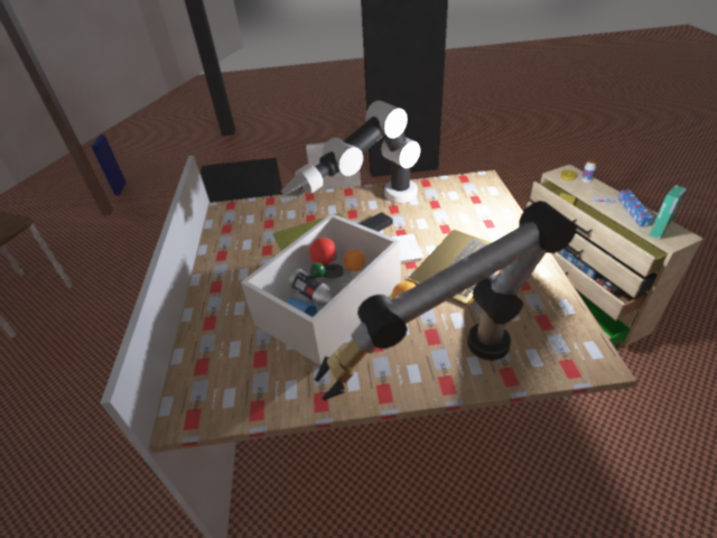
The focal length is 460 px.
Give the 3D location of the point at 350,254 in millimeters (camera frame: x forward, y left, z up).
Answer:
(1332, 24, 41)

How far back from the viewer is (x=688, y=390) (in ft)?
6.156

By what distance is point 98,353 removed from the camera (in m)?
2.227

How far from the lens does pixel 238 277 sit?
1505 mm

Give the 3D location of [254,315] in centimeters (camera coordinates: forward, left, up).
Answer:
(130.1, 29.4, -13.2)

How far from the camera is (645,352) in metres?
2.029

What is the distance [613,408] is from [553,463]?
371mm

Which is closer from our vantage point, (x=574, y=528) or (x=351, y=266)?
(x=351, y=266)

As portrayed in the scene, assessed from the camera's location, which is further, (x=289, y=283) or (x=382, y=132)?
(x=382, y=132)

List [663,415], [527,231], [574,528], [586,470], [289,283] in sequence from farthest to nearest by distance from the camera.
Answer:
[663,415] → [586,470] → [574,528] → [289,283] → [527,231]

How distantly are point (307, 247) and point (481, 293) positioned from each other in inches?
21.49

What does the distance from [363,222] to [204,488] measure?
100.2 centimetres

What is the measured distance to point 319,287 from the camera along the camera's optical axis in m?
1.263

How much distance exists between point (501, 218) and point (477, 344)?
24.99 inches

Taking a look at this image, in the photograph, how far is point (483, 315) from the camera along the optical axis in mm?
1139

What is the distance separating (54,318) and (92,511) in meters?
1.172

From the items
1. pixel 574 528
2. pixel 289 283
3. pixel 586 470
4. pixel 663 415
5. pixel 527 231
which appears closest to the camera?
pixel 527 231

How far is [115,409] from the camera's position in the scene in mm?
949

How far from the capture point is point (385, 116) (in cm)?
151.0

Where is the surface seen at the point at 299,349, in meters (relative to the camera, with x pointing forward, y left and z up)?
(1.240, 0.159, -0.217)

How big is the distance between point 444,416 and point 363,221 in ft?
2.830

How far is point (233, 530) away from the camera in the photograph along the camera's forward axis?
1.587m

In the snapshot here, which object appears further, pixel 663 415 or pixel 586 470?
pixel 663 415
